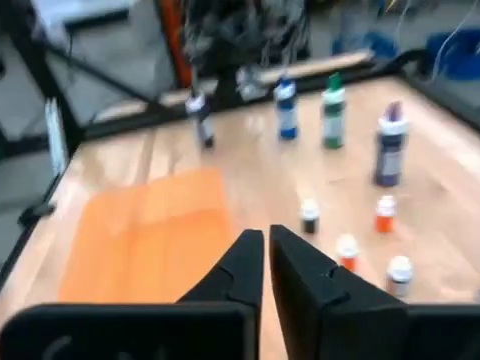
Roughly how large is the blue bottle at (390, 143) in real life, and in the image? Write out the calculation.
Physical size ≈ 11.2 cm
Opposite edges: (385, 186), (396, 102)
Size in pixels = √((396 − 385)² + (186 − 102)²) = 85 px
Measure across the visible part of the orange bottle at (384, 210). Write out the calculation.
Physical size ≈ 4.5 cm
Opposite edges: (382, 232), (387, 195)
Size in pixels = √((387 − 382)² + (232 − 195)²) = 37 px
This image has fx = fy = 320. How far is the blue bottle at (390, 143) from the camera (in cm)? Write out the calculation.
Depth = focal length × physical size / size in pixels = 320 × 11.2 / 85 = 42.2 cm
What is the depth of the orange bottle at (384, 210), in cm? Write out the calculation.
Depth = focal length × physical size / size in pixels = 320 × 4.5 / 37 = 38.9 cm
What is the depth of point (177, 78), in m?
2.418
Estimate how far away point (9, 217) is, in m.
2.004
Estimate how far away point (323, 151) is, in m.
0.533
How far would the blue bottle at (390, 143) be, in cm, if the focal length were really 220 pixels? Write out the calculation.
Depth = focal length × physical size / size in pixels = 220 × 11.2 / 85 = 29.0 cm
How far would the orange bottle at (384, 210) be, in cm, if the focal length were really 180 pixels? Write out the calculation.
Depth = focal length × physical size / size in pixels = 180 × 4.5 / 37 = 21.9 cm
